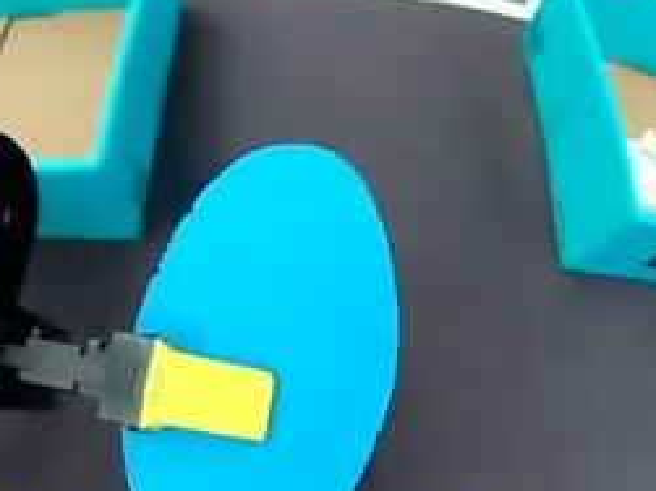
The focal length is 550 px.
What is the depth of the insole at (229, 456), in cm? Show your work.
Actual size: about 7.7 cm
Edge pixels: (125, 444), (361, 472)
Apparent size = sqrt((361 - 125)^2 + (472 - 444)^2) = 238 px
Distance = focal length * actual size / apparent size = 550 * 7.7 / 238 = 17.8 cm
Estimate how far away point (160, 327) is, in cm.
18.1
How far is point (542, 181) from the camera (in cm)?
50.2
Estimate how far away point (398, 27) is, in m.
0.545
